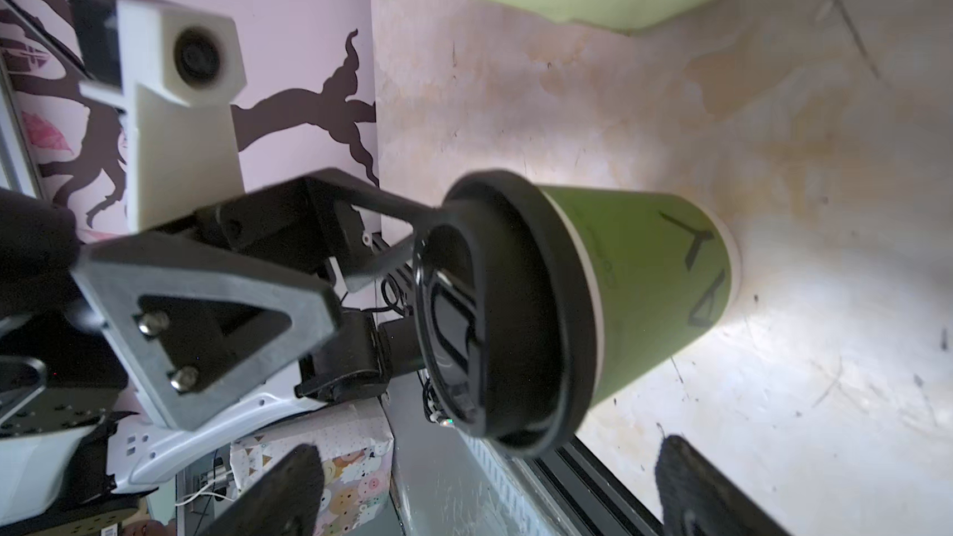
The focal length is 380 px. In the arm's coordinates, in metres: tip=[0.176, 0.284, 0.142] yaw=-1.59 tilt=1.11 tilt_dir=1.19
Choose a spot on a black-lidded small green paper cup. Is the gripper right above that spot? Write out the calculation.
Black-lidded small green paper cup: pixel (571, 283)
Going straight down, the gripper lands at: (544, 434)
Offset right in the image ≈ 0.005 m
Offset up in the image ≈ 0.040 m
Image right, in the arm's axes = (cos(yaw), sin(yaw)) = (cos(-1.59), sin(-1.59)) = (-0.019, -1.000)
Image up, in the arm's axes = (-sin(yaw), cos(yaw)) = (1.000, -0.019)
Move = offset right * image right + offset up * image up = 0.005 * (-0.019, -1.000) + 0.040 * (1.000, -0.019) = (0.040, -0.006) m
New position = tip + move = (0.176, 0.284) + (0.040, -0.006) = (0.216, 0.278) m
Length of the move = sqrt(0.040^2 + (-0.006)^2) = 0.040 m
Lined up (within 0.02 m)? 0.040 >= 0.02, so no
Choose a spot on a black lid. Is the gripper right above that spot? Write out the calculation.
Black lid: pixel (501, 295)
Going straight down, the gripper lands at: (544, 434)
Offset right in the image ≈ -0.003 m
Offset up in the image ≈ 0.038 m
Image right, in the arm's axes = (cos(yaw), sin(yaw)) = (cos(-1.59), sin(-1.59)) = (-0.019, -1.000)
Image up, in the arm's axes = (-sin(yaw), cos(yaw)) = (1.000, -0.019)
Move = offset right * image right + offset up * image up = -0.003 * (-0.019, -1.000) + 0.038 * (1.000, -0.019) = (0.038, 0.002) m
New position = tip + move = (0.176, 0.284) + (0.038, 0.002) = (0.214, 0.286) m
Length of the move = sqrt(0.038^2 + 0.002^2) = 0.038 m
Lined up (within 0.02 m)? 0.038 >= 0.02, so no
